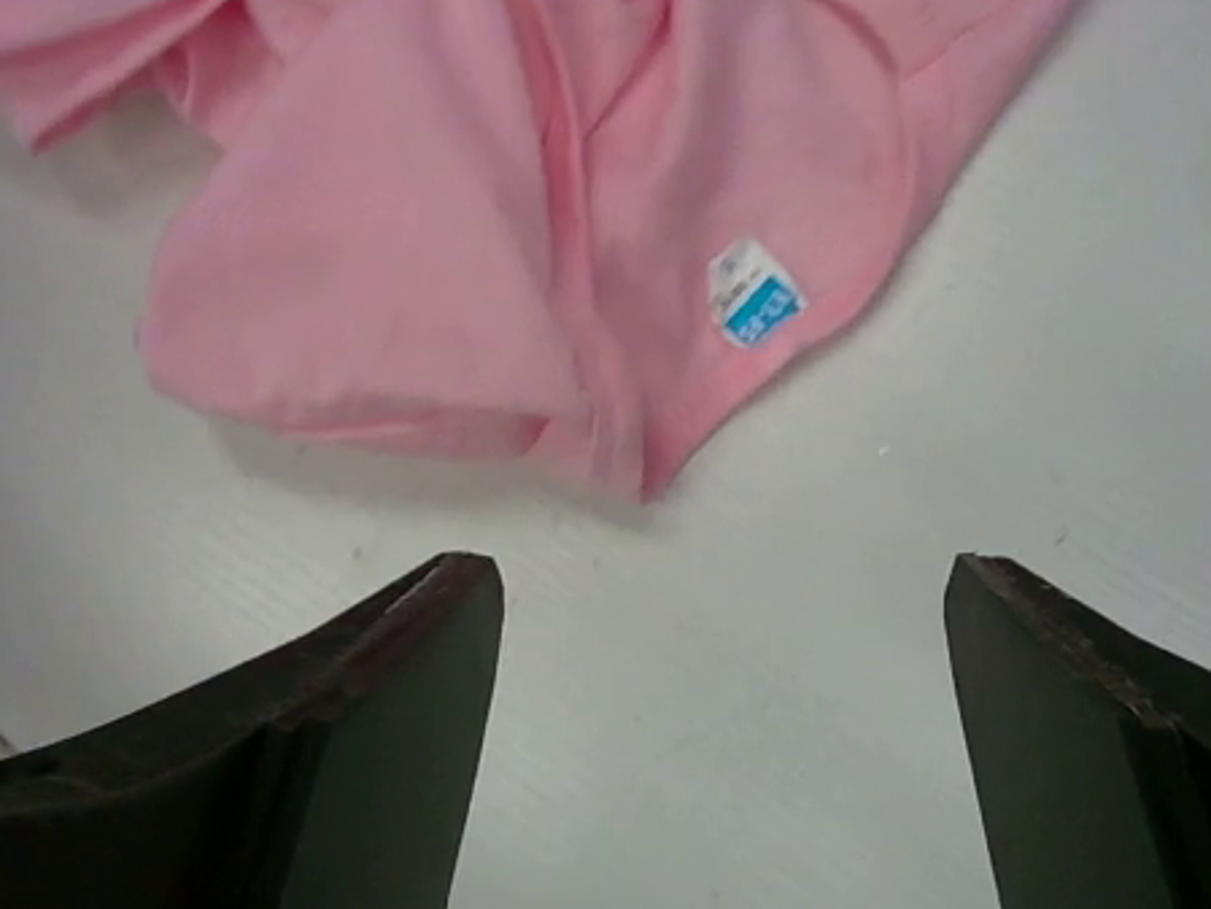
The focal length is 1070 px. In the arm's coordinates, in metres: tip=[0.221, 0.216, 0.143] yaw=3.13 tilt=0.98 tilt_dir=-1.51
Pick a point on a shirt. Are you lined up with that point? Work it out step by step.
Shirt: at (602, 381)
Spot straight below the gripper: (786, 568)
Offset right in the image ≈ -0.045 m
Offset up in the image ≈ 0.047 m
Image right, in the arm's axes = (cos(yaw), sin(yaw)) = (cos(3.13), sin(3.13)) = (-1.000, 0.012)
Image up, in the arm's axes = (-sin(yaw), cos(yaw)) = (-0.012, -1.000)
Move = offset right × image right + offset up × image up = -0.045 × (-1.000, 0.012) + 0.047 × (-0.012, -1.000) = (0.044, -0.048) m
New position = tip + move = (0.221, 0.216) + (0.044, -0.048) = (0.265, 0.168) m
Length of the move = √(0.044² + (-0.048)²) = 0.065 m
Lined up (within 0.02 m)? 0.065 ≥ 0.02, so no
